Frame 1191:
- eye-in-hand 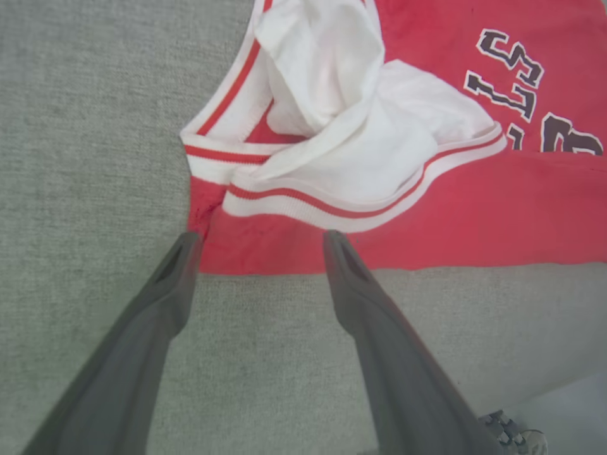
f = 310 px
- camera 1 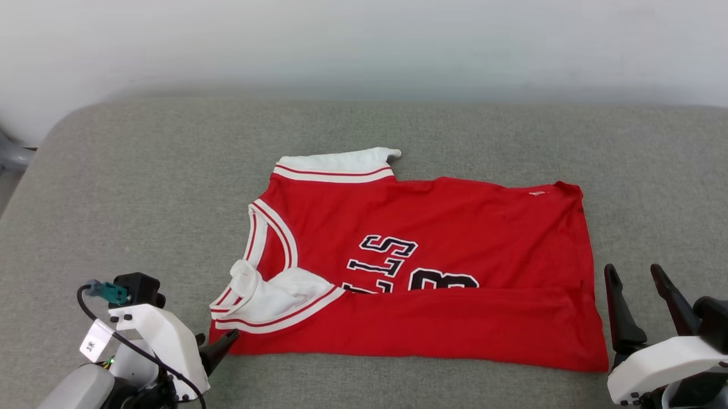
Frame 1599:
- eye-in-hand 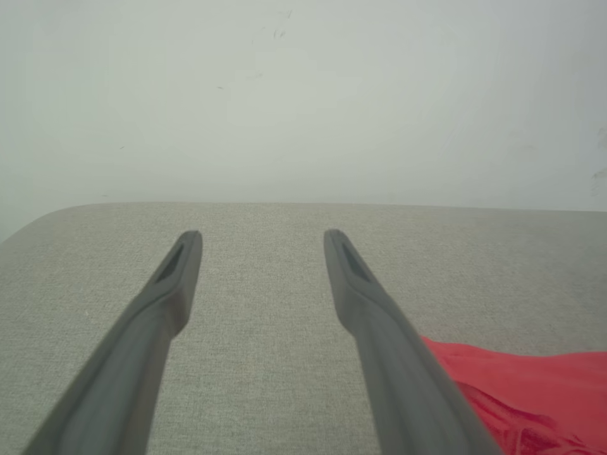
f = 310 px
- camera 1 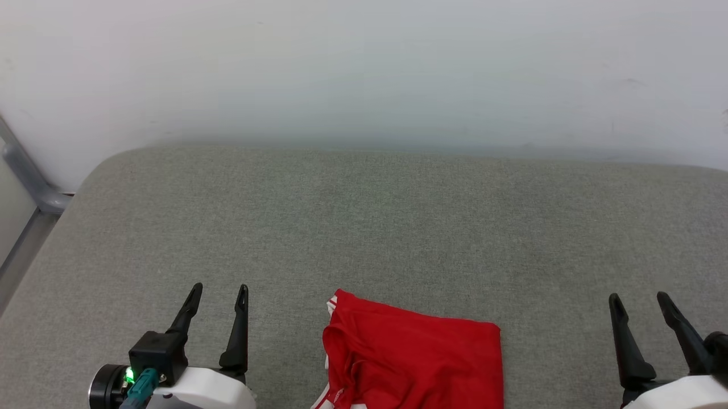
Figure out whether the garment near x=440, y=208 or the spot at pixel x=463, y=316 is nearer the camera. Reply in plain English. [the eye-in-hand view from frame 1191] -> Depth-wise, of the spot at pixel x=463, y=316 and the garment near x=440, y=208, the nearer is the garment near x=440, y=208.
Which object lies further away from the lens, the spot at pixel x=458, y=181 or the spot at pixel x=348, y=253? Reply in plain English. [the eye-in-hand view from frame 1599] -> Of the spot at pixel x=458, y=181 and the spot at pixel x=348, y=253, the camera is farther from the spot at pixel x=458, y=181.
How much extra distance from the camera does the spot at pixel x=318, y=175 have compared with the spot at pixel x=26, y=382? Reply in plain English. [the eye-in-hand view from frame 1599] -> The distance from the camera to the spot at pixel x=318, y=175 minus the distance to the spot at pixel x=26, y=382 comes out to 458 mm.
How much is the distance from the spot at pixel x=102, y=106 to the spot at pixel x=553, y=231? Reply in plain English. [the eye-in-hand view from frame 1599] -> As the crow flies, the spot at pixel x=102, y=106 to the spot at pixel x=553, y=231 is 794 mm.
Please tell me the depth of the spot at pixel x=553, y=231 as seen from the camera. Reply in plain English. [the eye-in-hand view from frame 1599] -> The estimated depth of the spot at pixel x=553, y=231 from the camera is 475 mm.
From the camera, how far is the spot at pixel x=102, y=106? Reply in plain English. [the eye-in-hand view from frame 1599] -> The distance from the camera to the spot at pixel x=102, y=106 comes out to 560 mm.
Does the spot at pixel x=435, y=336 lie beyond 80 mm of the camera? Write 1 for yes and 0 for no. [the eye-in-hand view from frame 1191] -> 1
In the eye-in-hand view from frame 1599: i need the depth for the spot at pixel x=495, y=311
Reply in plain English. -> The spot at pixel x=495, y=311 has a depth from the camera of 317 mm.
